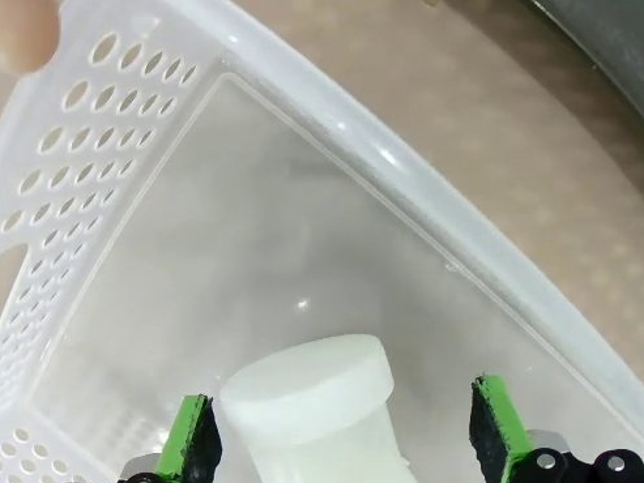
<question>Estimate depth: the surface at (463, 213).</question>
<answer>Maybe 3 in.</answer>
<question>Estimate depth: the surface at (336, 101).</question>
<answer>Maybe 3 in.</answer>
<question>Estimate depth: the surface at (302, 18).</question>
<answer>Maybe 6 in.</answer>
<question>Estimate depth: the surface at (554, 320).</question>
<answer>Maybe 3 in.</answer>
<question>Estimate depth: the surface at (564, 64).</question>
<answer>Maybe 5 in.</answer>
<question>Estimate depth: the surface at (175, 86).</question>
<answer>Maybe 5 in.</answer>
